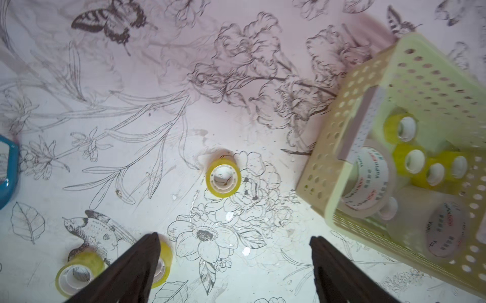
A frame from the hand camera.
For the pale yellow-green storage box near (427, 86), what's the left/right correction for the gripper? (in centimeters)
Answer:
Right 24.1 centimetres
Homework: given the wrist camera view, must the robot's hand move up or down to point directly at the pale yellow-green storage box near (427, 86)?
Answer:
Up
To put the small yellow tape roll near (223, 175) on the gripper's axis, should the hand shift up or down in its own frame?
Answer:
Down
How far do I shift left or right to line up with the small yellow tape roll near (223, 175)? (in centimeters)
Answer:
Left 1.5 centimetres
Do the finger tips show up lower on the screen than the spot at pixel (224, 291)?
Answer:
No
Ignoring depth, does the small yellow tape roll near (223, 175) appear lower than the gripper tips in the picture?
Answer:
No
